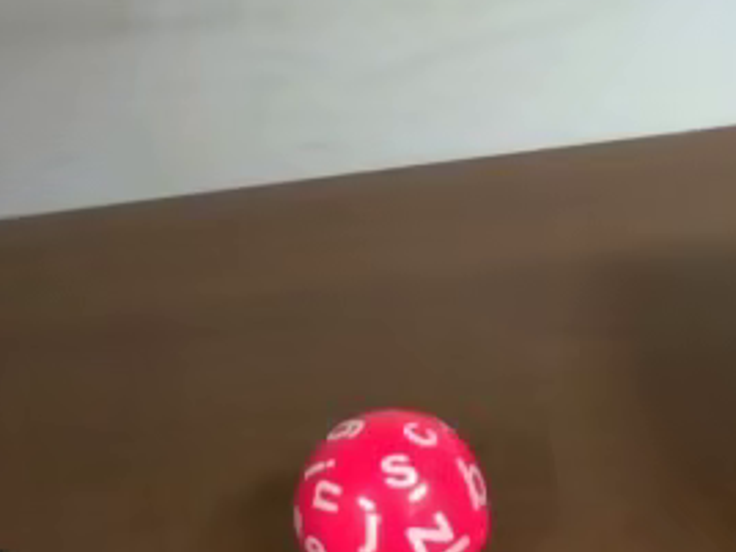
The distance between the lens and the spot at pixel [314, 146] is 630 mm.
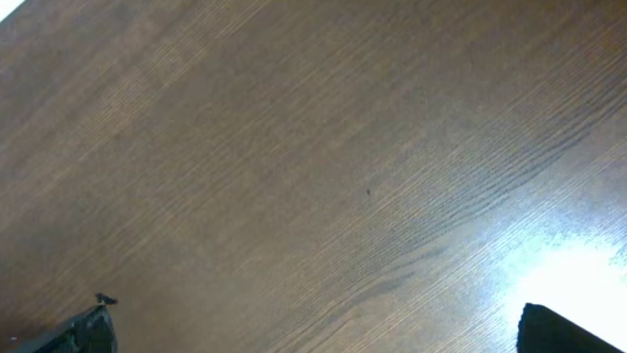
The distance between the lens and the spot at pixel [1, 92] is 370 mm.
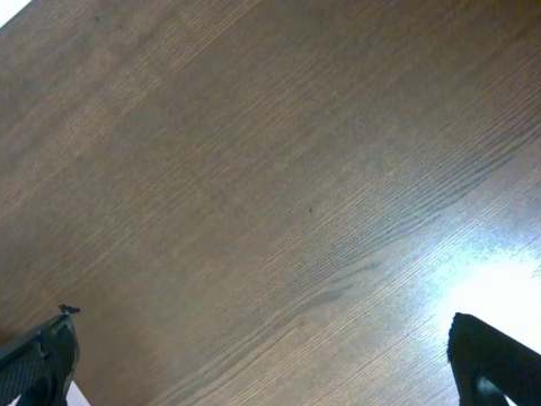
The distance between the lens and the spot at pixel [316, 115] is 364 mm.
